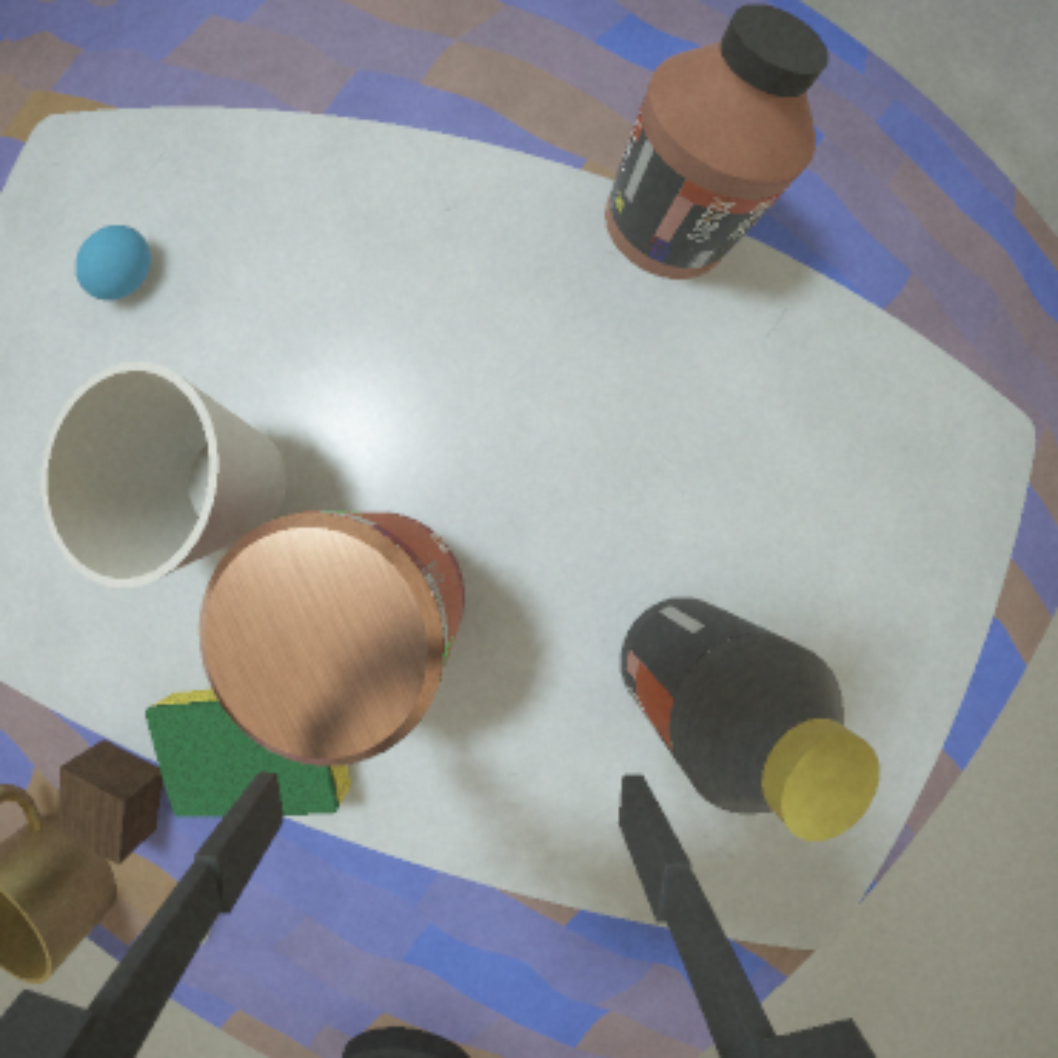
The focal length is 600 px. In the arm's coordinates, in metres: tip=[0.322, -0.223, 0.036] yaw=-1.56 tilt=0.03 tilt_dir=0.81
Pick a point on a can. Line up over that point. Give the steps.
Can: at (332, 631)
Spot straight below the gripper: (470, 673)
Error right in the picture ≈ -0.033 m
Error up in the picture ≈ 0.041 m
Picture right, in the arm's axes = (cos(yaw), sin(yaw)) = (cos(-1.56), sin(-1.56)) = (0.011, -1.000)
Picture up, in the arm's axes = (-sin(yaw), cos(yaw)) = (1.000, 0.011)
Move = error right × picture right + error up × picture up = -0.033 × (0.011, -1.000) + 0.041 × (1.000, 0.011) = (0.041, 0.033) m
Target = tip + move = (0.322, -0.223) + (0.041, 0.033) = (0.363, -0.190) m
Distance to move = √(0.041² + 0.033²) = 0.053 m
Already lined up (within 0.02 m)? 0.053 ≥ 0.02, so no
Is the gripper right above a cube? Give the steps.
Cube: at (109, 799)
Spot straight below the gripper: (470, 673)
Error right in the picture ≈ -0.179 m
Error up in the picture ≈ -0.057 m
Picture right, in the arm's axes = (cos(yaw), sin(yaw)) = (cos(-1.56), sin(-1.56)) = (0.011, -1.000)
Picture up, in the arm's axes = (-sin(yaw), cos(yaw)) = (1.000, 0.011)
Move = error right × picture right + error up × picture up = -0.179 × (0.011, -1.000) + (-0.057) × (1.000, 0.011) = (-0.059, 0.178) m
Target = tip + move = (0.322, -0.223) + (-0.059, 0.178) = (0.263, -0.045) m
Distance to move = √((-0.059)² + 0.178²) = 0.188 m
Lined up (within 0.02 m)? 0.188 ≥ 0.02, so no
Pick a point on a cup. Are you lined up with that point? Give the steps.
Cup: at (152, 477)
Spot straight below the gripper: (470, 673)
Error right in the picture ≈ -0.137 m
Error up in the picture ≈ 0.094 m
Picture right, in the arm's axes = (cos(yaw), sin(yaw)) = (cos(-1.56), sin(-1.56)) = (0.011, -1.000)
Picture up, in the arm's axes = (-sin(yaw), cos(yaw)) = (1.000, 0.011)
Move = error right × picture right + error up × picture up = -0.137 × (0.011, -1.000) + 0.094 × (1.000, 0.011) = (0.092, 0.138) m
Target = tip + move = (0.322, -0.223) + (0.092, 0.138) = (0.414, -0.085) m
Distance to move = √(0.092² + 0.138²) = 0.166 m
Lined up (within 0.02 m)? 0.166 ≥ 0.02, so no
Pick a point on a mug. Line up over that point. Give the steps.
Mug: at (38, 885)
Spot straight below the gripper: (470, 673)
Error right in the picture ≈ -0.238 m
Error up in the picture ≈ -0.112 m
Picture right, in the arm's axes = (cos(yaw), sin(yaw)) = (cos(-1.56), sin(-1.56)) = (0.011, -1.000)
Picture up, in the arm's axes = (-sin(yaw), cos(yaw)) = (1.000, 0.011)
Move = error right × picture right + error up × picture up = -0.238 × (0.011, -1.000) + (-0.112) × (1.000, 0.011) = (-0.115, 0.237) m
Target = tip + move = (0.322, -0.223) + (-0.115, 0.237) = (0.207, 0.014) m
Distance to move = √((-0.115)² + 0.237²) = 0.263 m
Already lined up (within 0.02 m)? 0.263 ≥ 0.02, so no
